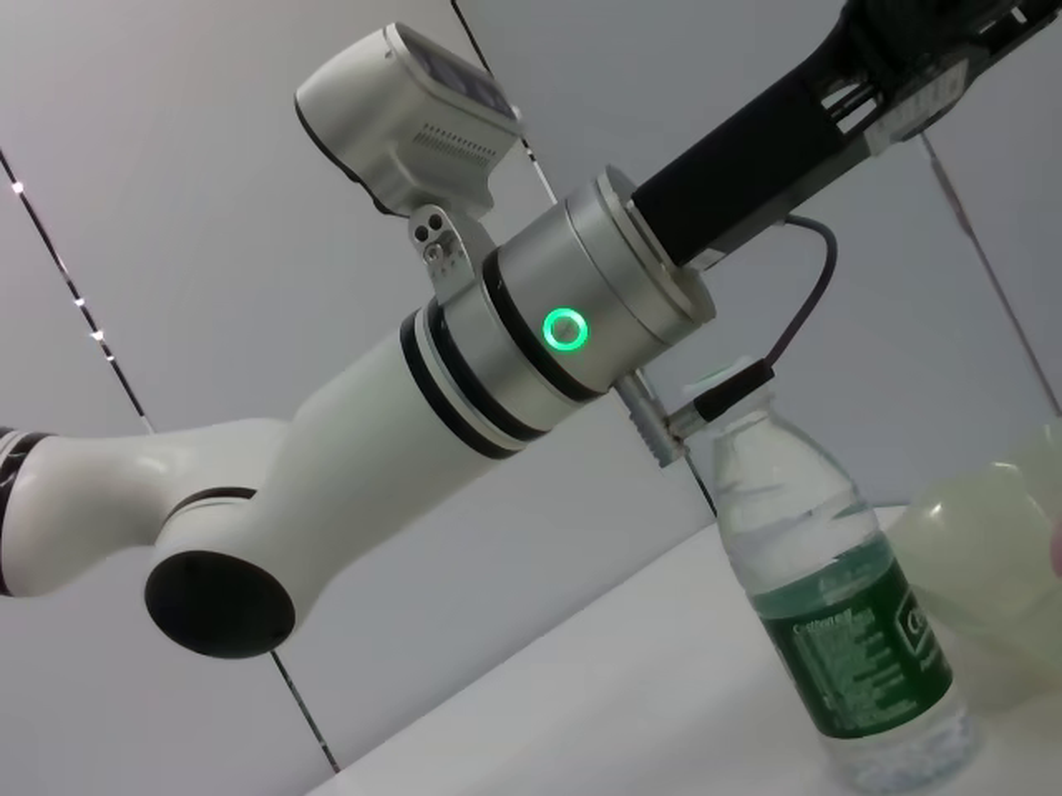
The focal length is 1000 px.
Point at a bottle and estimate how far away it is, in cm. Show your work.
Position in the image: (813, 563)
Edges: (765, 627), (894, 560)
Size in the image = √((894 − 765)² + (627 − 560)²) = 145 px
Actual size ≈ 5.7 cm
Distance from the camera = focal length × actual size / size in the image = 1000 × 5.7 / 145 = 39.3 cm
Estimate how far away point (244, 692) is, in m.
0.779
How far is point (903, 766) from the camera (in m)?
0.389
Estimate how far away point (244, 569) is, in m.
0.352
